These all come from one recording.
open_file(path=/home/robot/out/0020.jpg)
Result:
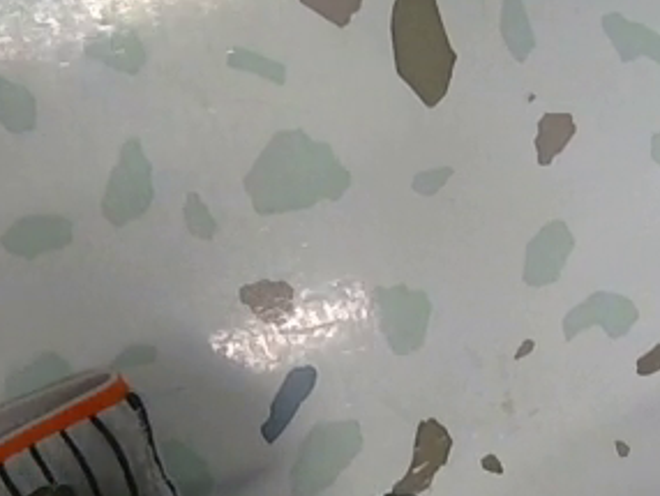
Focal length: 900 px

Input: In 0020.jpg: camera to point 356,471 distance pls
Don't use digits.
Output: One hundred seventy-seven millimetres.
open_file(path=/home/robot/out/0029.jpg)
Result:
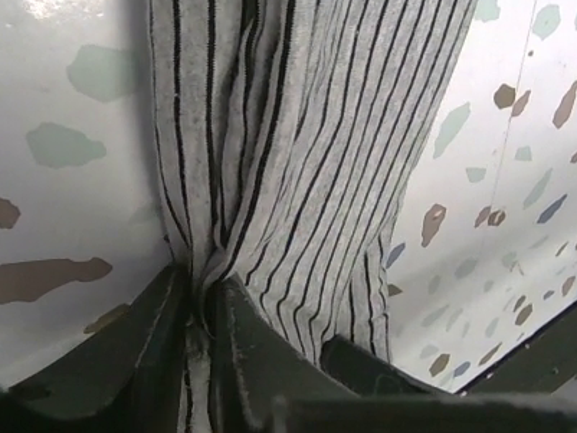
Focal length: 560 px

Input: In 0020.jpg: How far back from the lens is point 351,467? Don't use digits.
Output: One hundred seventy-seven millimetres.
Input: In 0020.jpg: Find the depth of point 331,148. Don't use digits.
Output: One hundred sixty-seven millimetres.
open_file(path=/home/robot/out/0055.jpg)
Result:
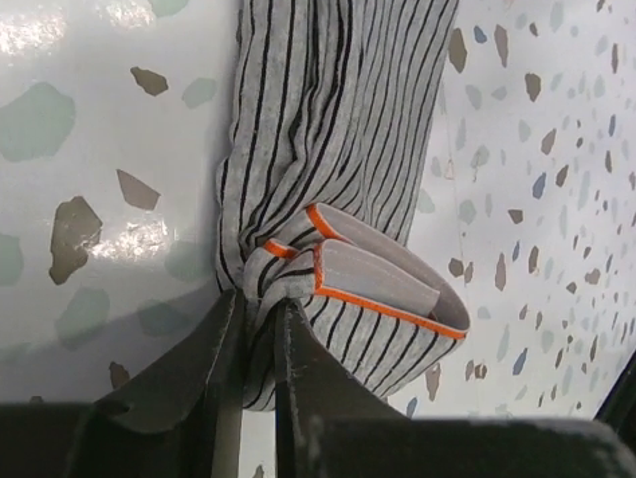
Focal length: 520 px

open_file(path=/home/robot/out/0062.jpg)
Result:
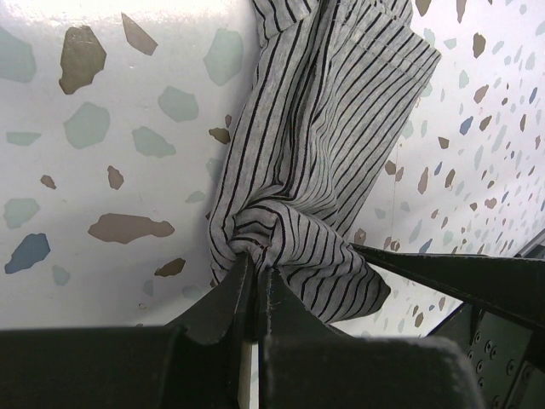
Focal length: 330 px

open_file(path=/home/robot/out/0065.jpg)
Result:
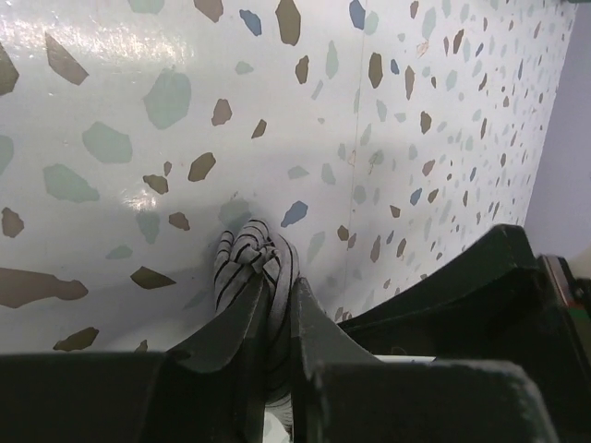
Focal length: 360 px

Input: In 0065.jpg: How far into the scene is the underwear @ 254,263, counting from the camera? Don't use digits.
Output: One hundred forty-one millimetres.
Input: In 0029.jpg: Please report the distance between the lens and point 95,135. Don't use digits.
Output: One hundred twelve millimetres.
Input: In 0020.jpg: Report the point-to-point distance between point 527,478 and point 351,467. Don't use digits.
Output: Forty-three millimetres.
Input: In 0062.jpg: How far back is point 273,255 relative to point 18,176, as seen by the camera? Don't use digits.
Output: Twenty-eight millimetres.
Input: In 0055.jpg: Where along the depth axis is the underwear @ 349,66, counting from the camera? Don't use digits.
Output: One hundred sixty-three millimetres.
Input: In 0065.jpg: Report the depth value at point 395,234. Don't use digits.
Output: Two hundred seventy-five millimetres.
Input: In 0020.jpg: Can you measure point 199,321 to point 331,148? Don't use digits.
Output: Thirty-nine millimetres.
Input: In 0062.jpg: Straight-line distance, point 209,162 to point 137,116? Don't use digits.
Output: Thirty-three millimetres.
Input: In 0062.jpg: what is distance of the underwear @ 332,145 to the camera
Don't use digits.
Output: One hundred sixty-three millimetres.
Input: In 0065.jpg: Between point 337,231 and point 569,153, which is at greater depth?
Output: Point 569,153.
